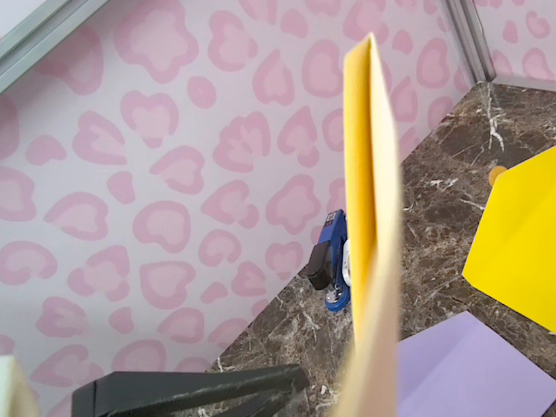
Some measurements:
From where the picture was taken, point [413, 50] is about 27 inches away.
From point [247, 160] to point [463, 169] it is 12 inches.
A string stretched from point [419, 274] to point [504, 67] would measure 15 inches.
